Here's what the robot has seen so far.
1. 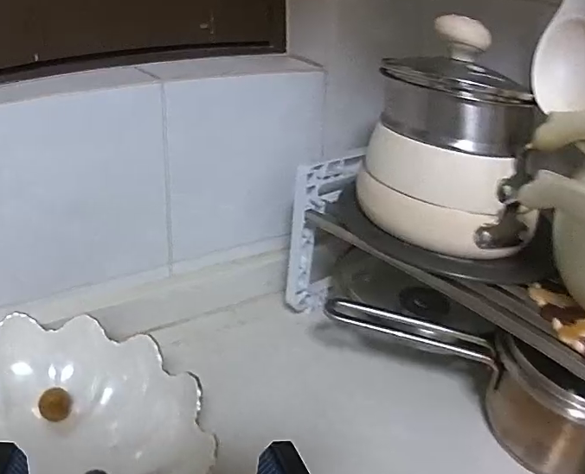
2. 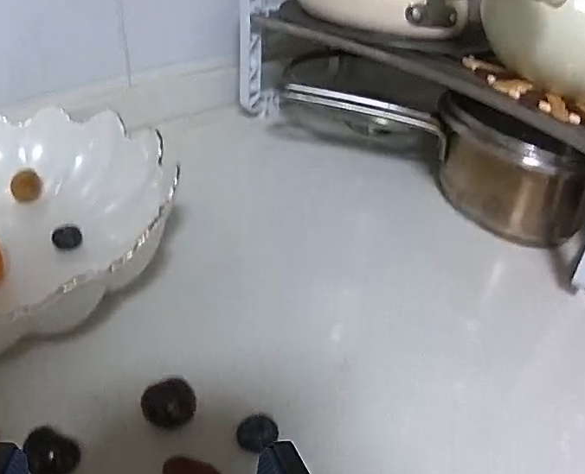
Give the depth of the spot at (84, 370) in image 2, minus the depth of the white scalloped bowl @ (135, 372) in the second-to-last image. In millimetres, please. -98 millimeters
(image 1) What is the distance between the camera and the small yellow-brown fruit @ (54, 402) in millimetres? 376 millimeters
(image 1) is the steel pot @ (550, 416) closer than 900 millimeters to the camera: yes
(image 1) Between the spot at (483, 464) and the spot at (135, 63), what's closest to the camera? the spot at (483, 464)
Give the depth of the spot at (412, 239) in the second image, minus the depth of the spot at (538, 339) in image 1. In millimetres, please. 84 millimeters
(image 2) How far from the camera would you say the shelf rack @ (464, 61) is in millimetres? 435 millimeters
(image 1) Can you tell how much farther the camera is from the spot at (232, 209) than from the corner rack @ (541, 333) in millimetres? 185 millimeters
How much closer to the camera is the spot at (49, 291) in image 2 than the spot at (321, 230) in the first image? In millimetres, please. 204 millimeters
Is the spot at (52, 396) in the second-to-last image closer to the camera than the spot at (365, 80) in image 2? yes
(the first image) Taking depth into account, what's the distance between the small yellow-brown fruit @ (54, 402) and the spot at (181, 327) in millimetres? 179 millimeters
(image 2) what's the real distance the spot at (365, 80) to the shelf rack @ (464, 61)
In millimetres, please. 209 millimeters
